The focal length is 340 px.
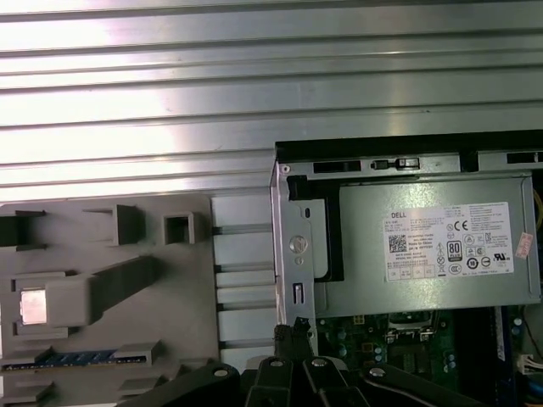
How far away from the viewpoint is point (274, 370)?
10.4cm

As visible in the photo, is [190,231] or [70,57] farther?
[70,57]

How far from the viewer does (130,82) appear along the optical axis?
35.8 cm

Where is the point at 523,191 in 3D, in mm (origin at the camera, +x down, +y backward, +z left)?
(-10, -199, -152)

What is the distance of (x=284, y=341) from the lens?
0.480ft

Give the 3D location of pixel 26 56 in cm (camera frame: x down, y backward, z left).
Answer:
(-16.3, -35.7, 26.2)

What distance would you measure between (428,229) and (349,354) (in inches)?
7.51

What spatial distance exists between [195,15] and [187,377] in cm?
37.3

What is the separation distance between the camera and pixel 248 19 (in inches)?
14.22

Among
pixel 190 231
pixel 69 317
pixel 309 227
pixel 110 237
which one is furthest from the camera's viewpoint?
pixel 110 237

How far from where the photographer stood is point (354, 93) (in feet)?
1.184

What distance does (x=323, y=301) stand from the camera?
195 mm

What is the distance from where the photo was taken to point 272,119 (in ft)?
1.177

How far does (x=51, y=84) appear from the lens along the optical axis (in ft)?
1.170

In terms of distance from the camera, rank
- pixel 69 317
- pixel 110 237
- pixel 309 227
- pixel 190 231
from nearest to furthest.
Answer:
pixel 309 227, pixel 69 317, pixel 190 231, pixel 110 237

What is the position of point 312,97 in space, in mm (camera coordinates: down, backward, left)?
(-119, -360, -45)

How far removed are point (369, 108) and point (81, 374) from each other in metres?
0.408

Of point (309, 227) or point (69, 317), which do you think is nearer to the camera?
point (309, 227)

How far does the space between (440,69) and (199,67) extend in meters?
0.261

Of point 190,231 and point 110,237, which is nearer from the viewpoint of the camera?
point 190,231

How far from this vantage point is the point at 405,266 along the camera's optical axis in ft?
0.647

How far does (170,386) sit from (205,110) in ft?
1.014

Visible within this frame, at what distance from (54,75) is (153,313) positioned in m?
0.275
